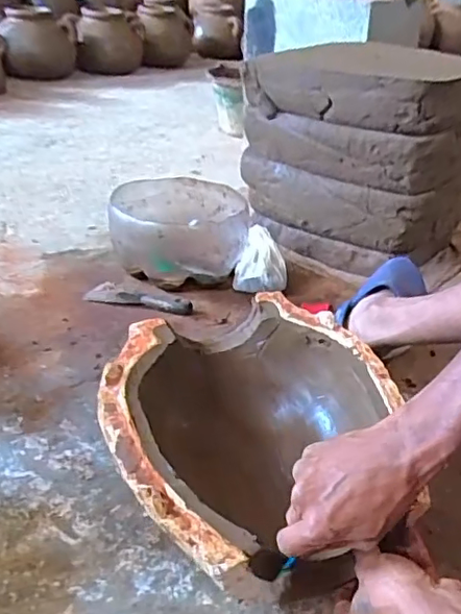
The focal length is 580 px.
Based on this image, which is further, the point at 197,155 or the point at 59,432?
the point at 197,155

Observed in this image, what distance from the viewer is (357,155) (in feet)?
3.439

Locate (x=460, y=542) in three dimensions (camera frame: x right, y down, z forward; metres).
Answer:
(0.251, 0.257, 0.581)

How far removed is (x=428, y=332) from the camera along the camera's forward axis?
722mm

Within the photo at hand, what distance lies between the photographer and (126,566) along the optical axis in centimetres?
56.1

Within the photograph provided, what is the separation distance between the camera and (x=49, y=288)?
106.9 cm

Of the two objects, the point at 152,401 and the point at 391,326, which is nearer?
the point at 152,401

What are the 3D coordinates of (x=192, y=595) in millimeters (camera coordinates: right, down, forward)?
(-38, 282, 533)

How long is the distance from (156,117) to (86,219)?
2.929 feet

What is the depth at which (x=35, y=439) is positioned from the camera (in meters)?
0.725

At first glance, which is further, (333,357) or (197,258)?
(197,258)

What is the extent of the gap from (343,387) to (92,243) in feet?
2.411

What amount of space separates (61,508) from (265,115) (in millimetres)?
800

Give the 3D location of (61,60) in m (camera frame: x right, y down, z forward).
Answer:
(-0.607, -0.868, 2.479)

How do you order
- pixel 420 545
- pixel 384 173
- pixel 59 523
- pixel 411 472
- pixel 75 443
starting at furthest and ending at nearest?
pixel 384 173 → pixel 75 443 → pixel 59 523 → pixel 420 545 → pixel 411 472

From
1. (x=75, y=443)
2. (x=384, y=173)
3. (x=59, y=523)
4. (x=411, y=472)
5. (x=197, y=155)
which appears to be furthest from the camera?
(x=197, y=155)

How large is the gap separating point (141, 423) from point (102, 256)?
2.187ft

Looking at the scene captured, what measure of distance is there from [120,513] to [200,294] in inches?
19.55

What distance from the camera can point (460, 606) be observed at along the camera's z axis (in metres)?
0.349

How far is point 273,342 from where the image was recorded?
699mm

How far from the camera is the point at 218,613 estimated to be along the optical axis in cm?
51.5

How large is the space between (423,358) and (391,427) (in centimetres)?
49.6

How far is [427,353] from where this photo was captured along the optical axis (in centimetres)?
89.0
